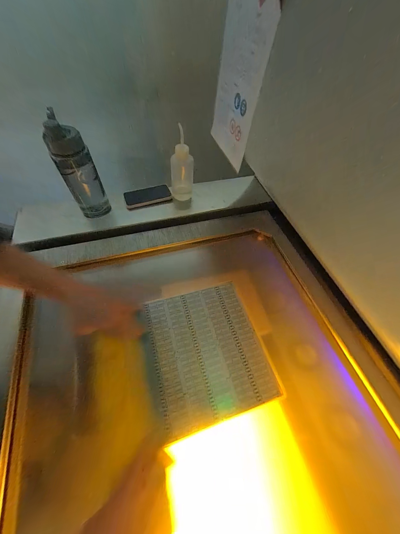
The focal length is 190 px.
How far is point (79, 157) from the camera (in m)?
0.513
